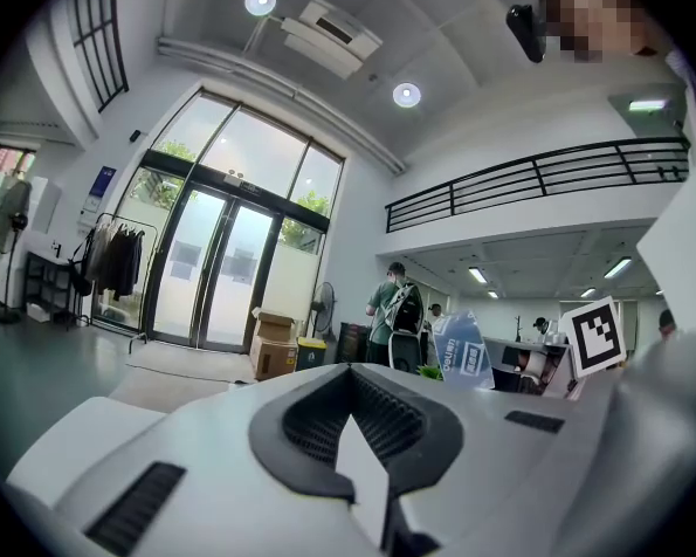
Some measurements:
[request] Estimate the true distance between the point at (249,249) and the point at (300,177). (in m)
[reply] 1.70 metres
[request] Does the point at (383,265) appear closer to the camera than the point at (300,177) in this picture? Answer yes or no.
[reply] no
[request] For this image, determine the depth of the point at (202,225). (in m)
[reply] 2.11 metres
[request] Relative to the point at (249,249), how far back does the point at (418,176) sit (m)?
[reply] 0.93 metres
